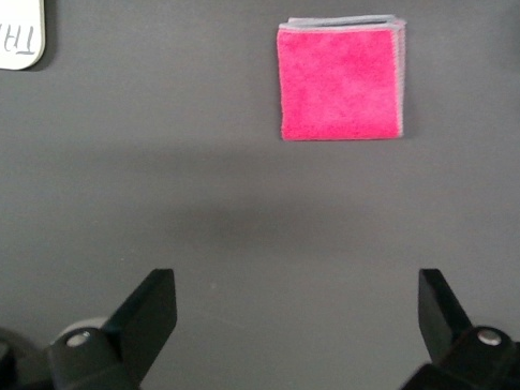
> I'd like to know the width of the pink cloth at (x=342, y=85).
123 millimetres
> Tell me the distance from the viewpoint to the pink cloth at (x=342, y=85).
406 millimetres
